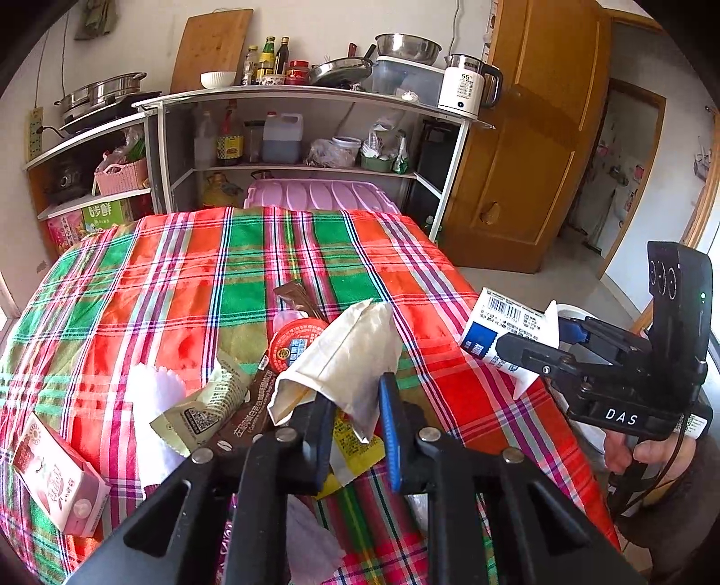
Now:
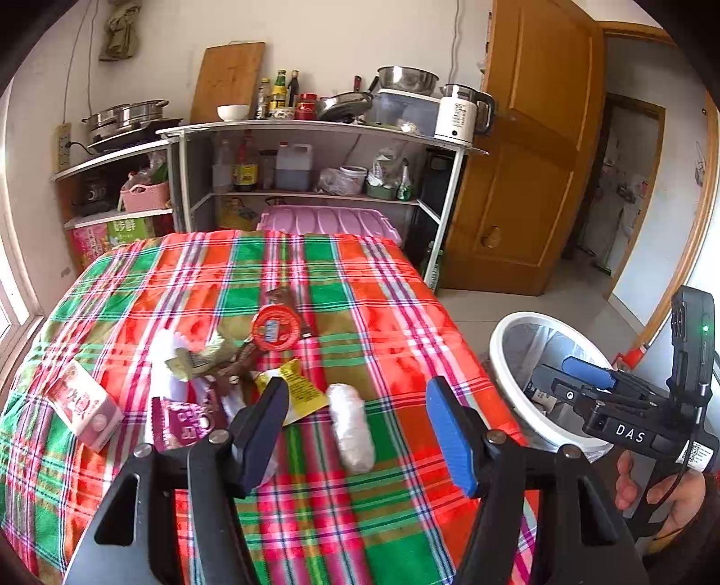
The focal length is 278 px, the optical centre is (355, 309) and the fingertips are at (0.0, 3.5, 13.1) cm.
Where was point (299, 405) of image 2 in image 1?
[351, 460]
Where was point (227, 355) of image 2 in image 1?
[238, 397]
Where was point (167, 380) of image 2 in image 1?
[159, 450]
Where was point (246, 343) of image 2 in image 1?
[262, 370]
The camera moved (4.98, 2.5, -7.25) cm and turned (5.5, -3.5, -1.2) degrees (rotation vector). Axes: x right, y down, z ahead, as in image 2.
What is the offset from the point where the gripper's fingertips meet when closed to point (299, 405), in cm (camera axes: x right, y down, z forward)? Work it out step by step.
In image 1: (351, 460)
Lens distortion: too large to triangulate
Estimated depth ≈ 20.6 cm
Right of the camera ≈ -4.5 cm
Down from the camera ≈ 7.5 cm
Offset = (right, down, depth) − fingertips = (-4.5, 7.5, 20.6) − (0.0, 3.5, 13.1) = (-4.5, 4.0, 7.5) cm
Would closing now pinch that exact spot? no
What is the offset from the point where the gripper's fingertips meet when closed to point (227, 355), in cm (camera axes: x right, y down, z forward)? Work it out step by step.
In image 1: (238, 397)
Lens distortion: noticeable, but triangulation still works here
With the camera's turn undone = (238, 397) rotated by (-5.5, 3.5, 1.2) degrees = (252, 422)
Parallax in y = 422 − 355 = 67 px
Pixels from centre = 422 − 309 = 113 px
Depth = (focal length × move down − pixels from centre × move ahead) / parallax = (278 × 2.5 − 113 × (-7.25)) / 67 = (695 − (-819.25)) / 67 = 1514.25 / 67 = 22.6 cm
Right of the camera ≈ -11.5 cm
Down from the camera ≈ 4.0 cm
Offset = (right, down, depth) − fingertips = (-11.5, 4.0, 22.6) − (0.0, 3.5, 13.1) = (-11.5, 0.5, 9.5) cm
Would closing now pinch that exact spot? no
